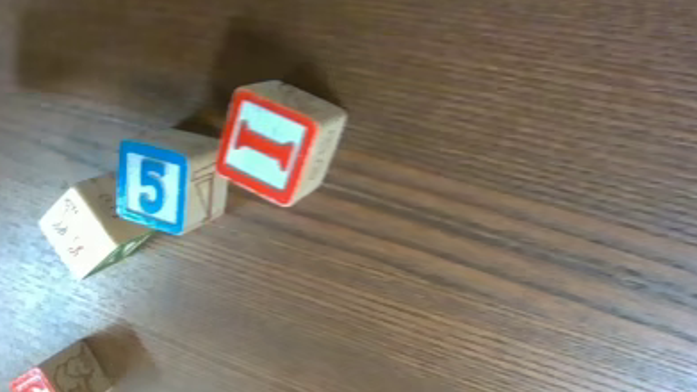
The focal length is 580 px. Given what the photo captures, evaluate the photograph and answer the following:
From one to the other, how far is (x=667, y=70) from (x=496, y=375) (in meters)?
0.108

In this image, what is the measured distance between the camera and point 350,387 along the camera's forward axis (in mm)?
227

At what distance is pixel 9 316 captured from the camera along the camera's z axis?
0.933ft

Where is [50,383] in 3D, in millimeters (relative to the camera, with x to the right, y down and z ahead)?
(-136, 86, 243)

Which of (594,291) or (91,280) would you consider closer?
(594,291)

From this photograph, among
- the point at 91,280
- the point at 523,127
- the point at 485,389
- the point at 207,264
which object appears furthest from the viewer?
the point at 91,280

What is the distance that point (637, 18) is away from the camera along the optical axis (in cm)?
17.3

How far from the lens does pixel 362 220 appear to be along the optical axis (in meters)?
0.211

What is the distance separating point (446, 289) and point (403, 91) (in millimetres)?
69

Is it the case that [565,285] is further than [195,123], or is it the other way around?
[195,123]

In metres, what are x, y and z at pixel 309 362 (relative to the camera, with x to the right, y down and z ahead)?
(-0.016, 0.068, 0.231)

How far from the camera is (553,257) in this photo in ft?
0.635

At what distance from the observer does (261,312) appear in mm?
233

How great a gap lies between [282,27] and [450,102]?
6.3cm

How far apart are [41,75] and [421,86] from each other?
16.5 cm

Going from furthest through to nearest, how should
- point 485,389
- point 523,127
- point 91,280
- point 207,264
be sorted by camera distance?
point 91,280 → point 207,264 → point 485,389 → point 523,127

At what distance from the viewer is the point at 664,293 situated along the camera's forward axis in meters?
0.186

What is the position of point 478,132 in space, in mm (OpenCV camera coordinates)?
(40, -19, 192)

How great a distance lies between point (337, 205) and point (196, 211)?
51mm

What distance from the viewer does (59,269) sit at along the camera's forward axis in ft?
0.868

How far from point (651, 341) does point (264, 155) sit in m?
0.133

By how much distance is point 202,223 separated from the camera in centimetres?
21.4
